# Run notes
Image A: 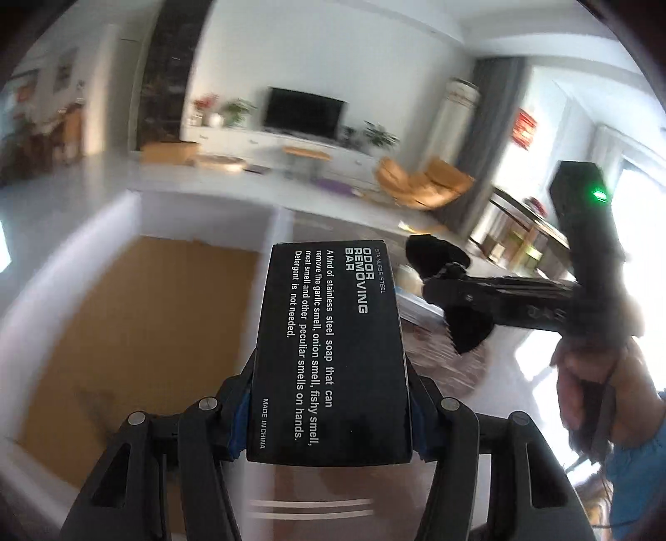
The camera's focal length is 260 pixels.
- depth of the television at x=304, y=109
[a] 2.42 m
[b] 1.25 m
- [a] 2.42 m
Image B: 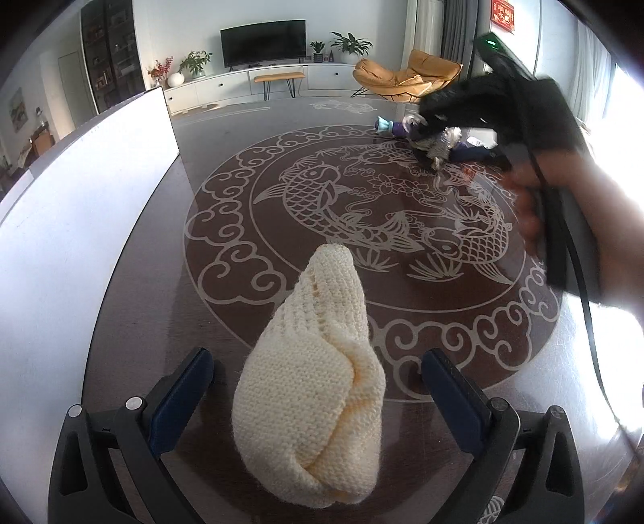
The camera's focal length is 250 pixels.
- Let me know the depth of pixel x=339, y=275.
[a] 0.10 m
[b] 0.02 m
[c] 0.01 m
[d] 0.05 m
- [a] 0.10 m
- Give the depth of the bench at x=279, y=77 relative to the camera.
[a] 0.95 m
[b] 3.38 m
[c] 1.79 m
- [c] 1.79 m
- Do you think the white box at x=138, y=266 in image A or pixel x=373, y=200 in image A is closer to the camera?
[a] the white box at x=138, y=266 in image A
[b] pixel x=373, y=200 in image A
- [a] the white box at x=138, y=266 in image A
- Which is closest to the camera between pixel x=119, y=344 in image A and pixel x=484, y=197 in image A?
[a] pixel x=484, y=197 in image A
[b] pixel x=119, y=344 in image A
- [b] pixel x=119, y=344 in image A
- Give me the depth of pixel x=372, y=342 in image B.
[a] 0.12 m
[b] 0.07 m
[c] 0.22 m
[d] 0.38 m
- [a] 0.12 m
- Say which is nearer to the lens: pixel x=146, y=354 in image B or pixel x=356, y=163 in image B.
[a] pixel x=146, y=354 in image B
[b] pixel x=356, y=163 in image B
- [a] pixel x=146, y=354 in image B
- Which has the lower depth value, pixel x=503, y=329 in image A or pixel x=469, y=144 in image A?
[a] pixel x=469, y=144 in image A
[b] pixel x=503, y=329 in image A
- [b] pixel x=503, y=329 in image A
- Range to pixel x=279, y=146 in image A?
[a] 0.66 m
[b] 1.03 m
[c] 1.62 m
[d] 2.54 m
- [d] 2.54 m
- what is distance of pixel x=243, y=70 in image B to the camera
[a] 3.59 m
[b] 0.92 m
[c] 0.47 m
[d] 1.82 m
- [d] 1.82 m
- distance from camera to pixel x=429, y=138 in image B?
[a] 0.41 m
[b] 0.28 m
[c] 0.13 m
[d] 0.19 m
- [d] 0.19 m
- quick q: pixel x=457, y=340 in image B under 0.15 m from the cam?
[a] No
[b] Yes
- [b] Yes
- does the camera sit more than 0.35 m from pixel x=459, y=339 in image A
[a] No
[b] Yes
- [a] No
